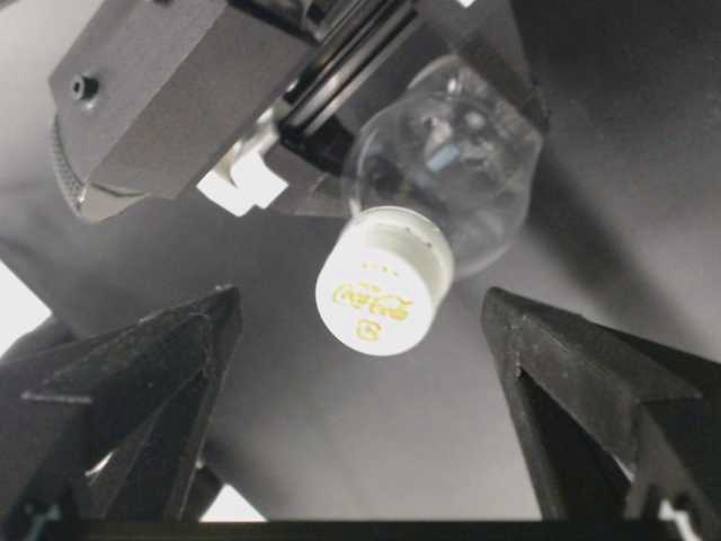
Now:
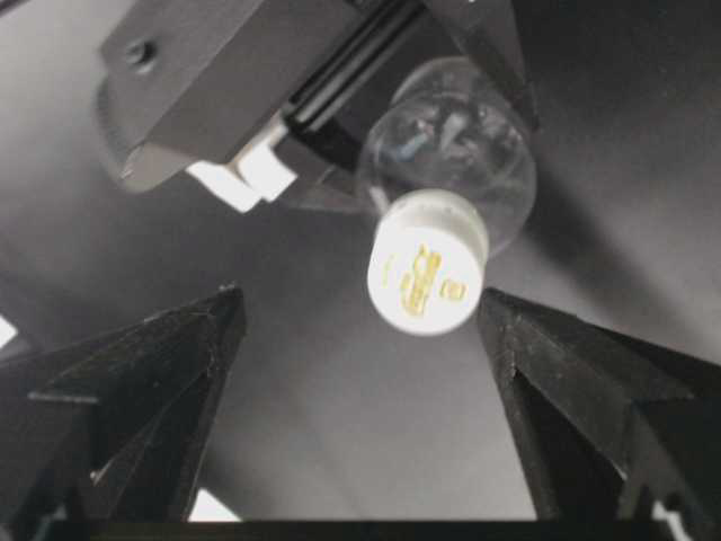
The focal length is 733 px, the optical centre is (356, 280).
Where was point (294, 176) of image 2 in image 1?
[286, 185]
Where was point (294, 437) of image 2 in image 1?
[310, 436]
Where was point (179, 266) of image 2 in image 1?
[199, 262]
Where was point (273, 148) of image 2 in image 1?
[263, 155]
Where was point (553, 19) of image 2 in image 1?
[575, 19]
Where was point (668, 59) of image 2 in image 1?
[698, 62]
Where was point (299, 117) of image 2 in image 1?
[293, 121]
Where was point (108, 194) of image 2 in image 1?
hidden
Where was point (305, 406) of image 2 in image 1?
[321, 406]
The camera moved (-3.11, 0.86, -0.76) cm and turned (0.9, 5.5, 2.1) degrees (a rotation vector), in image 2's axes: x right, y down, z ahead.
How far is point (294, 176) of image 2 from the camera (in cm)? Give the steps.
Same point in image 1: (286, 185)
Lens distortion: small
Corrected for the turn = (286, 185) rotated by (-0.9, -5.5, -2.1) degrees = (211, 199)
Disparity in x = 211 - 294 = -83 px
Pixels from centre = 211 - 356 = -145 px
Depth = (focal length * move right - pixels from centre * move ahead) / disparity = (733 * (-3.11) - (-145) * (-0.76)) / (-83) = (-2279.63 - 110.2) / (-83) = -2389.83 / (-83) = 28.8 cm
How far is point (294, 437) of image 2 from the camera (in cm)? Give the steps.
Same point in image 1: (310, 436)
Lens distortion: small
Corrected for the turn = (310, 436) rotated by (-0.9, -5.5, -2.1) degrees = (245, 453)
Disparity in x = 245 - 294 = -49 px
Pixels from centre = 245 - 356 = -111 px
Depth = (focal length * move right - pixels from centre * move ahead) / disparity = (733 * (-3.11) - (-111) * (-0.76)) / (-49) = (-2279.63 - 84.36) / (-49) = -2363.99 / (-49) = 48.2 cm
